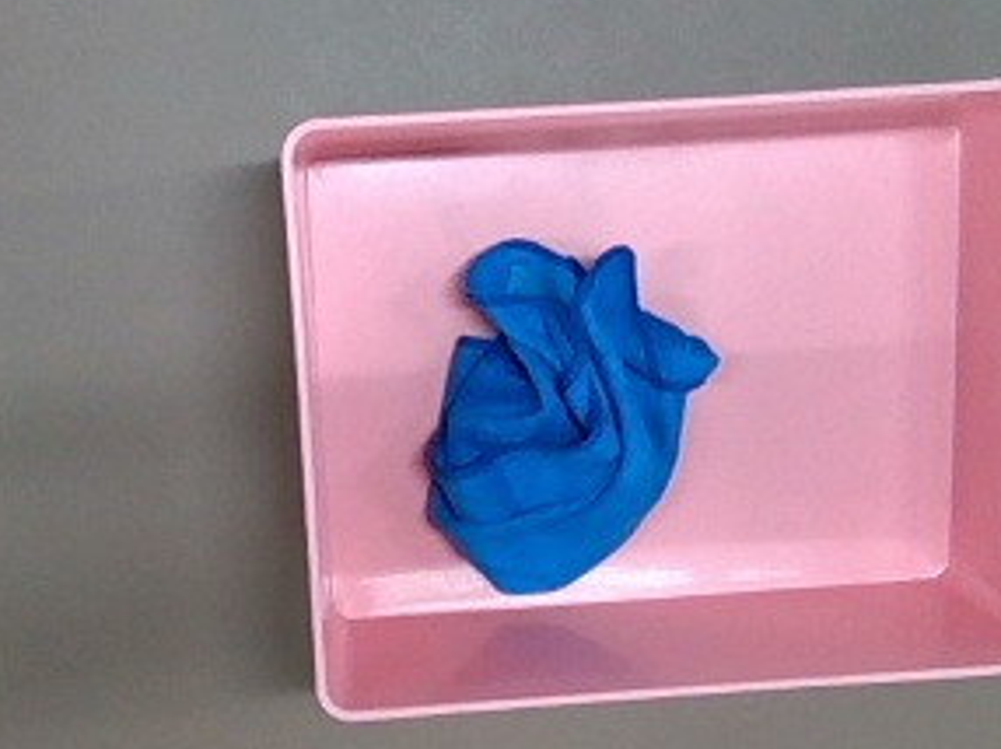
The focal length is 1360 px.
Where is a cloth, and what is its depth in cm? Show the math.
Location: (561, 414)
Edge pixels: (532, 594), (604, 252)
Span in the image = √((604 - 532)² + (594 - 252)²) = 349 px
True span ≈ 16.1 cm
Distance = focal length · true span / span in the image = 1360 · 16.1 / 349 = 62.7 cm
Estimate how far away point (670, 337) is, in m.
0.61
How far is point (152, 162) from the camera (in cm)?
60.0
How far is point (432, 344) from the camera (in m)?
0.62
